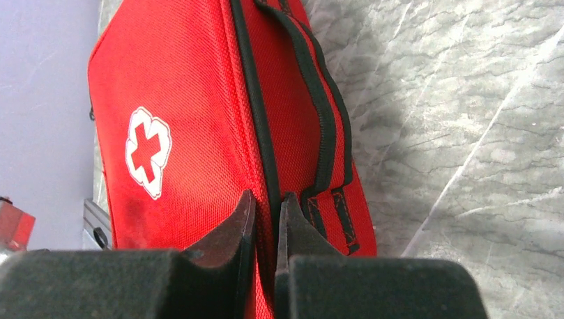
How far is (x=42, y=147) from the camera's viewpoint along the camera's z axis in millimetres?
570

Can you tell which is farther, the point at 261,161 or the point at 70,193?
the point at 70,193

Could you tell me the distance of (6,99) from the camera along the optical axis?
52.3cm

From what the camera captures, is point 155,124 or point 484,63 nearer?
point 484,63

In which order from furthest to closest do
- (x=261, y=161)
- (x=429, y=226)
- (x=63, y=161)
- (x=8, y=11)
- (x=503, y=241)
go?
(x=63, y=161), (x=8, y=11), (x=429, y=226), (x=503, y=241), (x=261, y=161)

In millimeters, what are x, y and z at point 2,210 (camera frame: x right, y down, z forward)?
(-176, 32, 190)

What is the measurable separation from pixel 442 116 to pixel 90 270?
179mm

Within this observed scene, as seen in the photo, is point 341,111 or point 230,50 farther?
point 341,111

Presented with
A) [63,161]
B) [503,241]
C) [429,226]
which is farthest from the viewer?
[63,161]

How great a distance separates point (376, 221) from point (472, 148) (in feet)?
0.23

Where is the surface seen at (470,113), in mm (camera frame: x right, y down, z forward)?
(100, -24, 159)

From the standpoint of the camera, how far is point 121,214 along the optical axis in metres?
0.24

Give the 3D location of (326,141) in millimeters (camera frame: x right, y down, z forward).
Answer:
(22, -9, 152)

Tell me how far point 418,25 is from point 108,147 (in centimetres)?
24.1

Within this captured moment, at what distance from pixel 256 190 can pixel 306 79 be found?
6.6cm

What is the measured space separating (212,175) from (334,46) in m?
0.13

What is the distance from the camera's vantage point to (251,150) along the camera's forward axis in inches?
5.07

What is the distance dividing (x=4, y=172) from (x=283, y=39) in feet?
2.07

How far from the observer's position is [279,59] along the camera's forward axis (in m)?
0.15

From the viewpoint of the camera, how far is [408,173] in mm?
181

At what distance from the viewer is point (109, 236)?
0.53 m

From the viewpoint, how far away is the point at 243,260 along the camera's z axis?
67 millimetres

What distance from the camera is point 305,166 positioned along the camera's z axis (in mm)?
146
